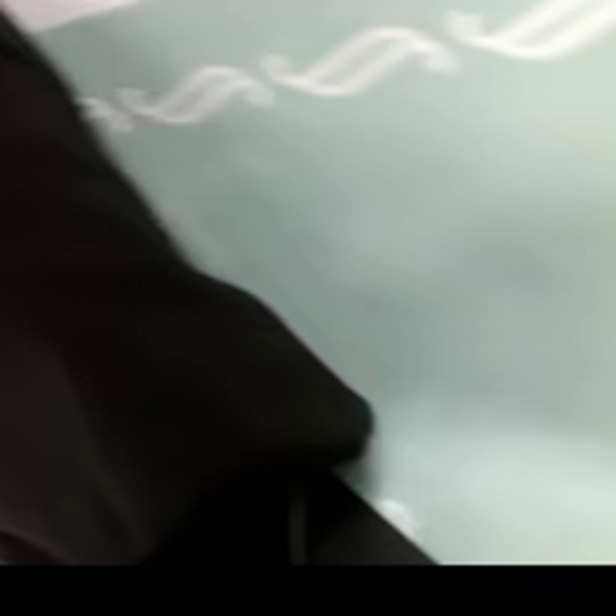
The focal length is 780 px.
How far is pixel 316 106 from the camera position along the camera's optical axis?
141 mm

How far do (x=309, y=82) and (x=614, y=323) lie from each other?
0.067m

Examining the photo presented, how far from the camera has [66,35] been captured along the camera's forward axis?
158 mm

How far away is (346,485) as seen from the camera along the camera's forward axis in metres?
0.167

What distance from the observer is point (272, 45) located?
0.459ft

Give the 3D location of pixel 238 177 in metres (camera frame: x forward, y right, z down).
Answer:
(0.154, -0.014, -0.026)

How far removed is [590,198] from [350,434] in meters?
0.066

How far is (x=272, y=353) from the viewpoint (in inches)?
6.30

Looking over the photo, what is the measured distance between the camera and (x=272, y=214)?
15.4 centimetres

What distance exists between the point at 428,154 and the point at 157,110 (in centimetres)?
5.7

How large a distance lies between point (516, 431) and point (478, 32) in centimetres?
7.2

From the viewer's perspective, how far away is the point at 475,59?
126 mm

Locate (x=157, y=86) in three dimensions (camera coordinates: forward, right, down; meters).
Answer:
(0.154, -0.030, -0.044)

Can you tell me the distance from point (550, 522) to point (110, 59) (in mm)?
126

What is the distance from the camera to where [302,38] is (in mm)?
137

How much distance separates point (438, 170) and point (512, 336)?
1.28 inches

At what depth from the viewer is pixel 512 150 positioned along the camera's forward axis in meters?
0.129

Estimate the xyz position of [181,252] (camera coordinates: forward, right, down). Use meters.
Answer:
(0.165, -0.027, -0.012)
